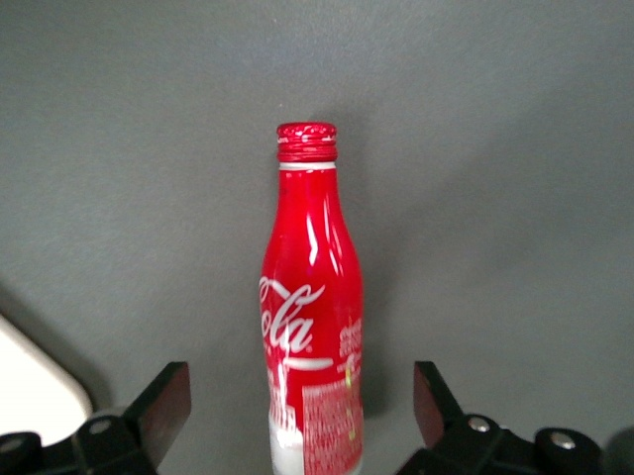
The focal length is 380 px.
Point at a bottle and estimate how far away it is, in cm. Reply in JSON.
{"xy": [311, 294], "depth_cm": 15.9}
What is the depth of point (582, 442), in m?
0.087
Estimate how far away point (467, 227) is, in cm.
21.4
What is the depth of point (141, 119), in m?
0.194
